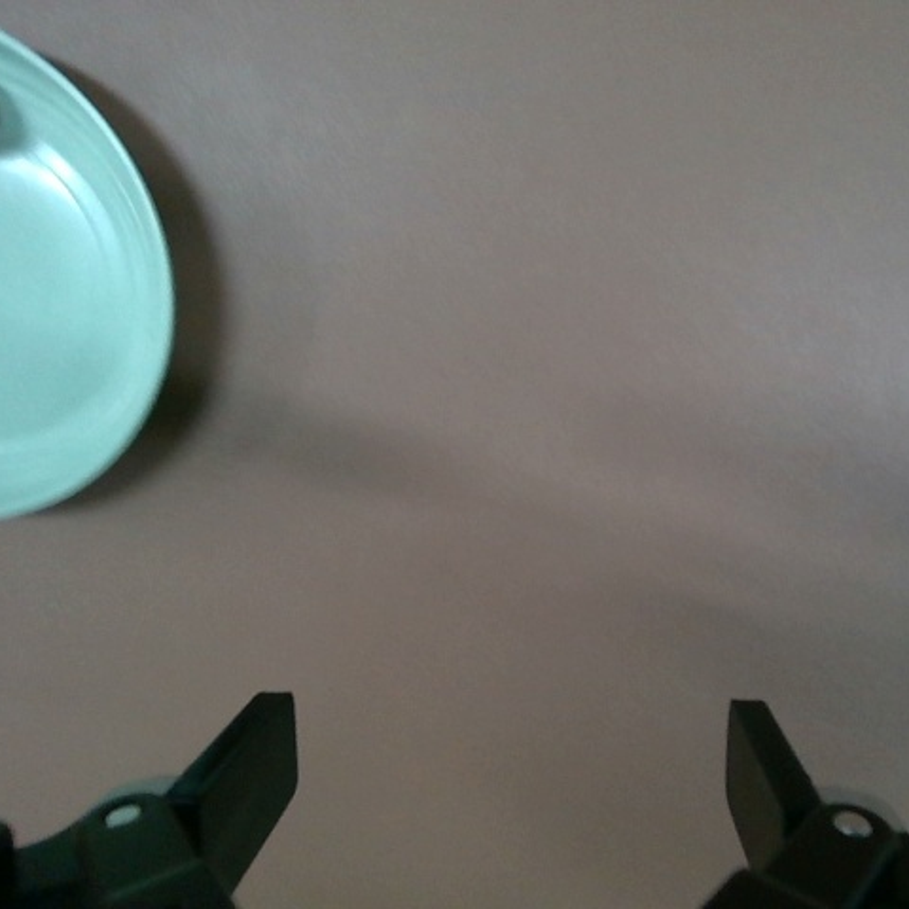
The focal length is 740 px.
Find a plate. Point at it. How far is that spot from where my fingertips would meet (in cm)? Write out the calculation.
Where the fingertips would meet: pixel (513, 740), depth ≈ 16.4 cm
Plate: pixel (57, 260), depth ≈ 30.4 cm
Forward = object depth − fingertip depth = 30.4 − 16.4 = 14.0 cm
Right of the fingertips ≈ -19.9 cm
Down from the fingertips ≈ -14.7 cm
Distance = √(forward² + right² + down²) = √(14.0² + (-19.9)² + (-14.7)²) = 28.4 cm
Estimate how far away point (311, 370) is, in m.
0.32
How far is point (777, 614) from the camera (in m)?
0.35
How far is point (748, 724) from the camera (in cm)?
13.7
